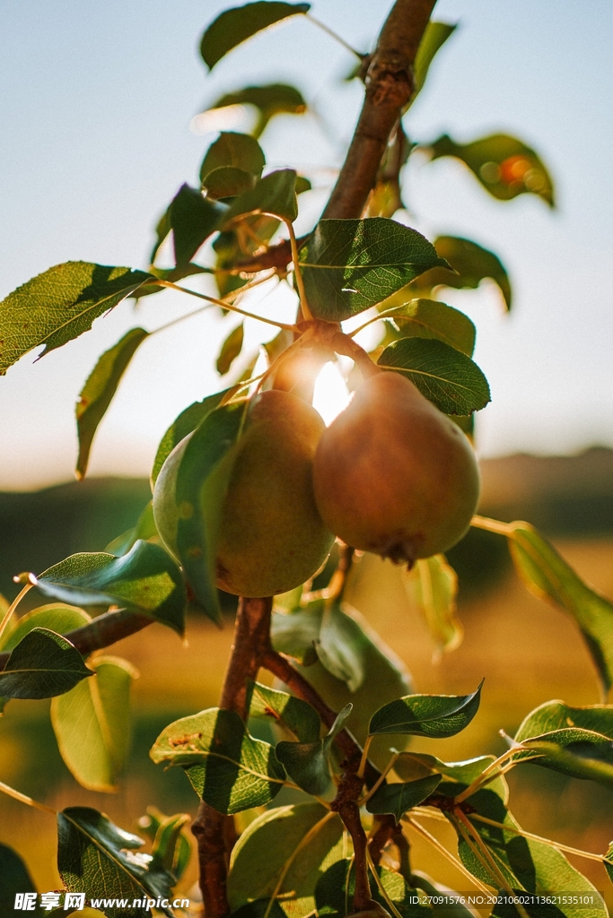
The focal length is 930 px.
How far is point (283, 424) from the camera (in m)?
0.360
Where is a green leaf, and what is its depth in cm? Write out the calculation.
Pixel: (205, 497)
Endpoints: (205, 611), (217, 408)
Apparent size = √((217 − 205)² + (611 − 408)²) = 203 px
Physical size ≈ 6.8 cm
Depth = focal length × physical size ÷ apparent size = 930 × 6.8 ÷ 203 = 31.2 cm
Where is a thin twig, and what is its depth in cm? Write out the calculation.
Pixel: (229, 307)
Endpoints: (155, 281), (297, 331)
Apparent size = √((297 − 155)² + (331 − 281)²) = 151 px
Physical size ≈ 6.2 cm
Depth = focal length × physical size ÷ apparent size = 930 × 6.2 ÷ 151 = 38.2 cm
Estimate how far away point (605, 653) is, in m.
0.485
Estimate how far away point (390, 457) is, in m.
0.317
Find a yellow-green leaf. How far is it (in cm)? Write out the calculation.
Pixel: (102, 391)
Endpoints: (76, 473), (131, 329)
Apparent size = √((131 − 76)² + (473 − 329)²) = 154 px
Physical size ≈ 7.1 cm
Depth = focal length × physical size ÷ apparent size = 930 × 7.1 ÷ 154 = 42.9 cm
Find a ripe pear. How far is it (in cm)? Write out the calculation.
Pixel: (262, 501)
Endpoints: (245, 595), (280, 391)
Apparent size = √((280 − 245)² + (595 − 391)²) = 207 px
Physical size ≈ 7.7 cm
Depth = focal length × physical size ÷ apparent size = 930 × 7.7 ÷ 207 = 34.6 cm
